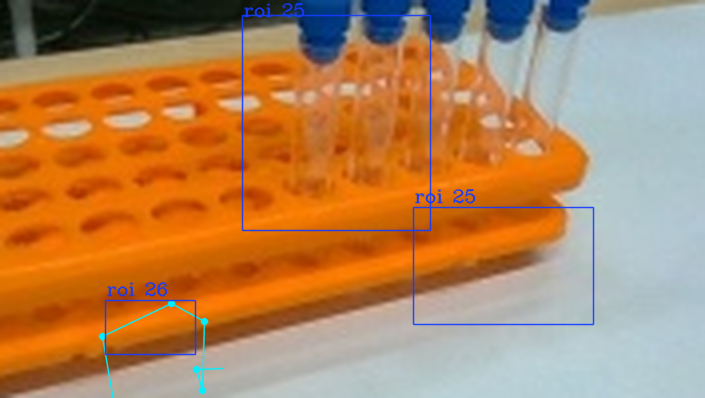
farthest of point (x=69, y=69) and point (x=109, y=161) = Point (x=69, y=69)
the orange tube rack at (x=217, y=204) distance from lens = 27.8 centimetres
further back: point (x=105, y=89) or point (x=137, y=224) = Point (x=105, y=89)
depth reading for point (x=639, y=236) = 37.0 centimetres
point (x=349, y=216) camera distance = 28.6 centimetres
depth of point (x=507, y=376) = 29.1 centimetres
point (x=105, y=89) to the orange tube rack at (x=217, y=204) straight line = 9.8 centimetres
